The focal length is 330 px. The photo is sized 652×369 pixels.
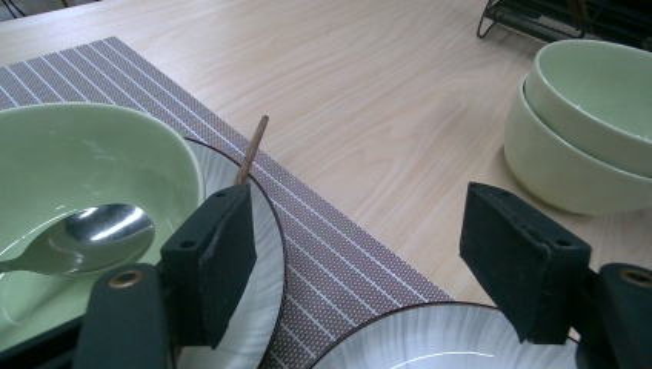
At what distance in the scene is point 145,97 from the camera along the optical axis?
0.270 meters

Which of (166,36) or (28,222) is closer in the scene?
(28,222)

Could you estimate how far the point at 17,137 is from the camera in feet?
0.474

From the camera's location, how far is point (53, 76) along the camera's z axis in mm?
274

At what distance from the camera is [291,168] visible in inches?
9.48

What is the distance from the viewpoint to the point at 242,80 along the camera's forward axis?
0.985 ft

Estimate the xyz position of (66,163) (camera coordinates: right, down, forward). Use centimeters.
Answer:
(-12.5, -1.0, 15.9)

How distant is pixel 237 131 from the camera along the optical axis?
0.259 meters

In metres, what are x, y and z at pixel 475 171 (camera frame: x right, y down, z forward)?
(0.117, -0.010, 0.262)

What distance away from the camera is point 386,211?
0.226 meters

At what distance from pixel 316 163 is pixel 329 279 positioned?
9.0 cm

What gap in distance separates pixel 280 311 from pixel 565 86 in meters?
0.264

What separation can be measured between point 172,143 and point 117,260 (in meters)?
0.066

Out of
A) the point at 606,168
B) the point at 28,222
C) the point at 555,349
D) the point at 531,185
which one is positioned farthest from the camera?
the point at 531,185

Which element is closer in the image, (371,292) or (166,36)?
(371,292)

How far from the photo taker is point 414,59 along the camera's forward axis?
1.194ft

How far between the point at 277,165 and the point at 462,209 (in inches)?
5.34

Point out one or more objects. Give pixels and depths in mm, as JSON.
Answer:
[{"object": "spoon", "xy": [85, 237], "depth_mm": 158}]
